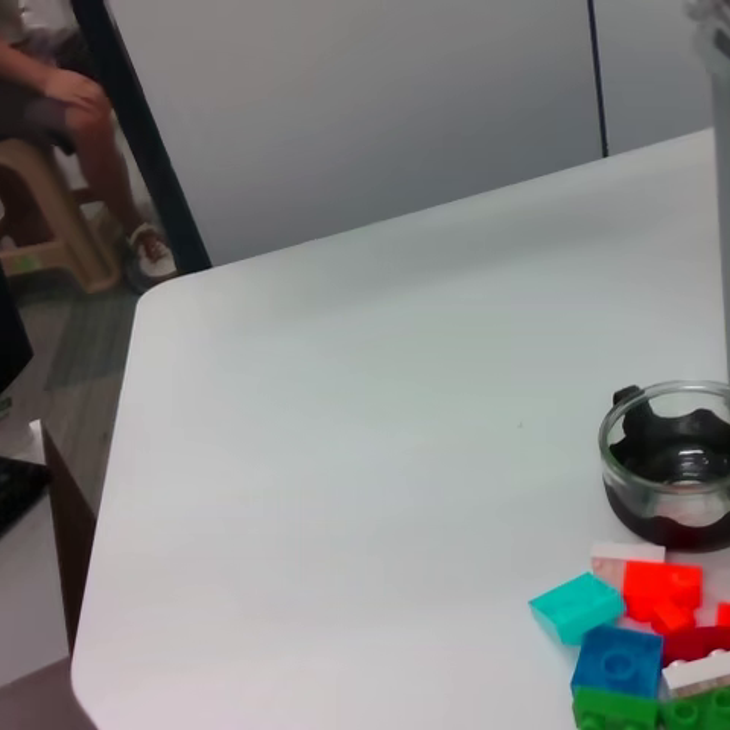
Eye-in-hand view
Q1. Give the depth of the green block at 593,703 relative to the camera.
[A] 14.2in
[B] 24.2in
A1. A

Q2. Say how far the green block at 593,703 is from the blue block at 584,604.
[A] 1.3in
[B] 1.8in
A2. B

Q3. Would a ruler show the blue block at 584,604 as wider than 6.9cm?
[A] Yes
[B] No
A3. B

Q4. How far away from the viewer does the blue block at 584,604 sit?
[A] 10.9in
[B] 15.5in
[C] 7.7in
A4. B

